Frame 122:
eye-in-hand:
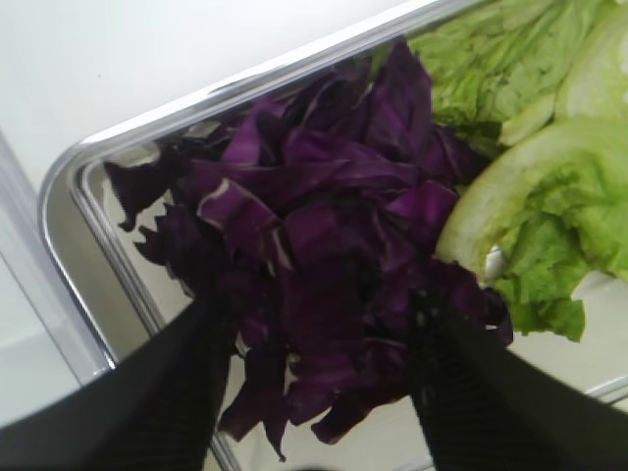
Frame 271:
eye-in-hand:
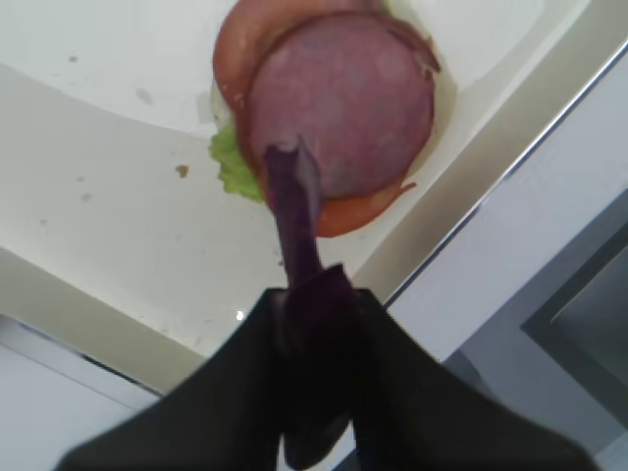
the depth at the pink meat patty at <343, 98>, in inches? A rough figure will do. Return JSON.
{"estimate_in": 6}
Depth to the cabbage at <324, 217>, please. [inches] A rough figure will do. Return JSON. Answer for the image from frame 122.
{"estimate_in": 5}
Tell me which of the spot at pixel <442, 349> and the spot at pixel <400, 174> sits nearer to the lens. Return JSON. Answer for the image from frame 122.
{"estimate": "spot at pixel <442, 349>"}
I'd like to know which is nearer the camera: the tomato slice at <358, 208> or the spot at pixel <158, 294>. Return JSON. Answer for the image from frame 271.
{"estimate": "tomato slice at <358, 208>"}
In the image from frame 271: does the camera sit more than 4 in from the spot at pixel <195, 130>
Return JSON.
{"estimate": true}
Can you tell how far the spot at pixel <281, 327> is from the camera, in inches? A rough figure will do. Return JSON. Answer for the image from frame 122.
{"estimate_in": 7}
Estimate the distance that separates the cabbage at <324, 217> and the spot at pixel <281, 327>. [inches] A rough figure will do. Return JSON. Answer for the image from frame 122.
{"estimate_in": 2}
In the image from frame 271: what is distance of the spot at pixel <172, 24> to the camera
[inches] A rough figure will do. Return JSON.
{"estimate_in": 7}
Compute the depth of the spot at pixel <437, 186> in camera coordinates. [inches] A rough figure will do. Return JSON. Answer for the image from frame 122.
{"estimate_in": 6}
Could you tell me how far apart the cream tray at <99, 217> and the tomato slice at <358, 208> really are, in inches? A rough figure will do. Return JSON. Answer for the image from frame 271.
{"estimate_in": 4}
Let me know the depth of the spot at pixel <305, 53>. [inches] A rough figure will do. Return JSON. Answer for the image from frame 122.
{"estimate_in": 7}
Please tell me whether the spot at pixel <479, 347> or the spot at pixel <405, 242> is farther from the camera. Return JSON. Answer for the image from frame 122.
{"estimate": "spot at pixel <405, 242>"}
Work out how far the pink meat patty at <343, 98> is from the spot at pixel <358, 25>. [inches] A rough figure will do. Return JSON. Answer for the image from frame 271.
{"estimate_in": 1}
